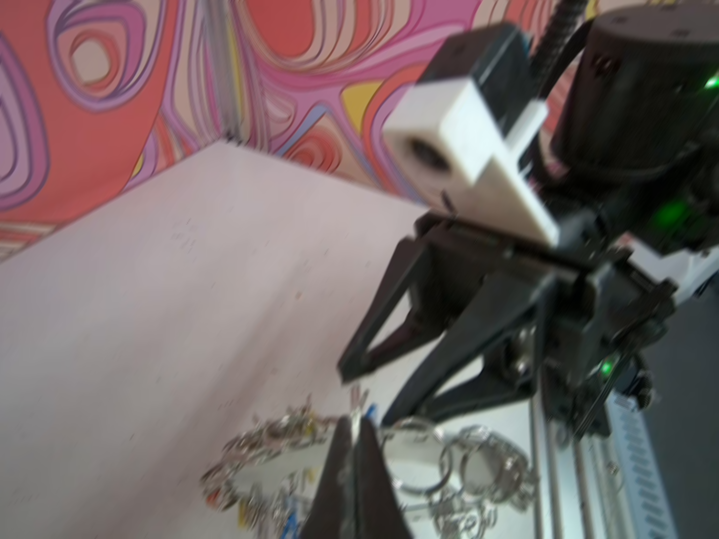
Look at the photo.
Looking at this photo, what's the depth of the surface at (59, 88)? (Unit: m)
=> 0.433
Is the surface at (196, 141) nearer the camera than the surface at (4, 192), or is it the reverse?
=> surface at (4, 192)
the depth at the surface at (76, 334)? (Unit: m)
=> 0.350
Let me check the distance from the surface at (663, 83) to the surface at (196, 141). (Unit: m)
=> 0.787
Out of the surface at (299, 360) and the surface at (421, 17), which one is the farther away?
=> surface at (421, 17)
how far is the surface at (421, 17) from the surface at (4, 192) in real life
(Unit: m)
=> 0.680
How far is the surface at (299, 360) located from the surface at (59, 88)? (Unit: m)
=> 0.518
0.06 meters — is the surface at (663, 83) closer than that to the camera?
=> nope
